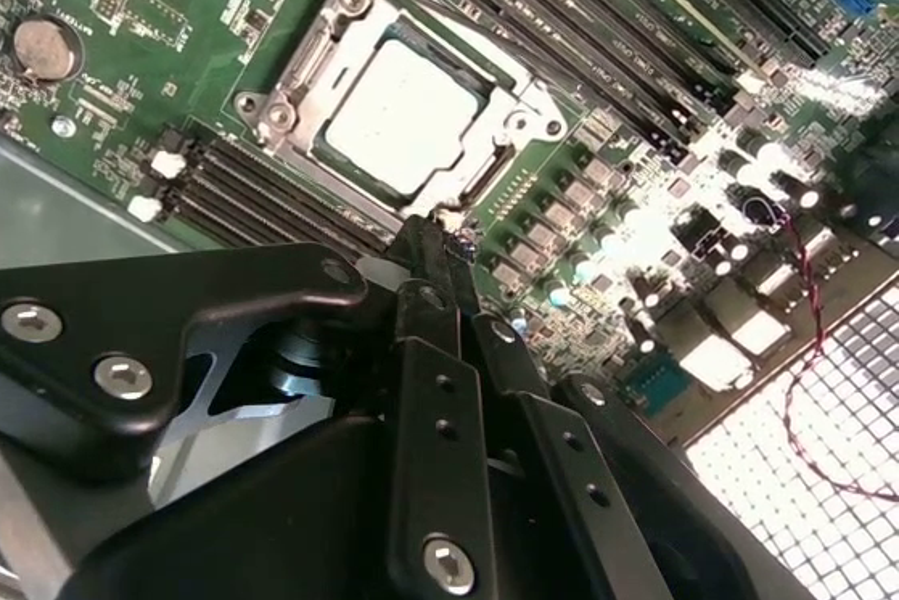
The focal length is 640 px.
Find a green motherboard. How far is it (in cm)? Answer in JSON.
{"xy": [676, 34], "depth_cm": 20.6}
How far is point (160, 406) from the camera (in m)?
0.07
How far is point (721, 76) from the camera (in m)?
0.21
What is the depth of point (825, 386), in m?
0.21
